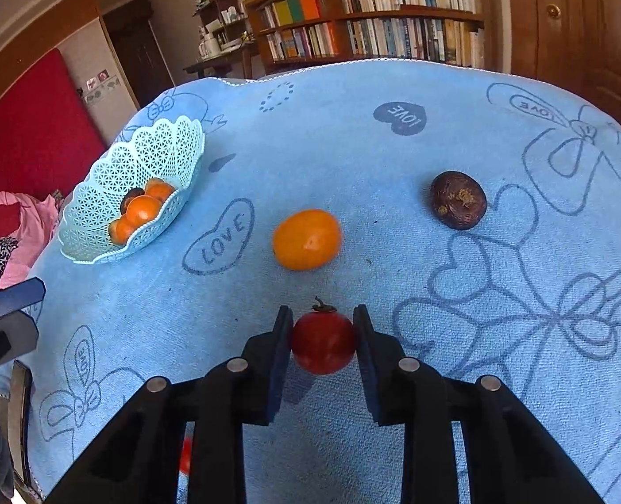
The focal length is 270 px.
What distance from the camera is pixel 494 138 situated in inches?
8.41

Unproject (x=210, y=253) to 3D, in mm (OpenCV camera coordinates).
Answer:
(-82, 1, 214)

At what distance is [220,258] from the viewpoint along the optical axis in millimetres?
209

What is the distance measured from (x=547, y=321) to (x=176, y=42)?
5.041m

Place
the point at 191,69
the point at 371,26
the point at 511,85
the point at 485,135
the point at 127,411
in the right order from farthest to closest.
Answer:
the point at 191,69 → the point at 371,26 → the point at 511,85 → the point at 485,135 → the point at 127,411

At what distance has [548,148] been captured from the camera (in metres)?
0.184

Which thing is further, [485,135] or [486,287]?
[485,135]

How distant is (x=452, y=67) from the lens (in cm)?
30.0

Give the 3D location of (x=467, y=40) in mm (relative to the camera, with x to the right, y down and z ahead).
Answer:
(633, -870, 720)

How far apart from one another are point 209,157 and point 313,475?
344 mm

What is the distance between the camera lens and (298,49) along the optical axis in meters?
1.460

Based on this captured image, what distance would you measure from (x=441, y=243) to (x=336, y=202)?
3.45 inches

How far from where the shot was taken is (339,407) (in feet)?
0.406

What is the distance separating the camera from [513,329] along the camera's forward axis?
0.118 meters

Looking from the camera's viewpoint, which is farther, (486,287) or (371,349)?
(486,287)

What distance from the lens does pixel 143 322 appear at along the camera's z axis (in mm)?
188

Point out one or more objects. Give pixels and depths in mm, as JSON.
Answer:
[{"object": "smooth oval orange citrus fruit", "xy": [306, 238], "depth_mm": 163}, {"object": "fuzzy blue terry tablecloth", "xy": [414, 262], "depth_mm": 164}]

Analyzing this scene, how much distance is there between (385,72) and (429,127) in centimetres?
15.9
